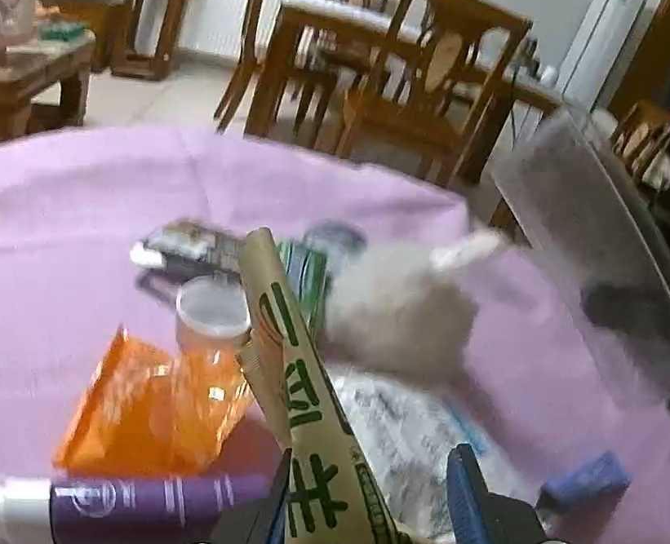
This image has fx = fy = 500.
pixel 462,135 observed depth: 176.0 centimeters
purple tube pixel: 104,511
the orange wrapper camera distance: 17.0 centimeters
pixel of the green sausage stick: green sausage stick not visible
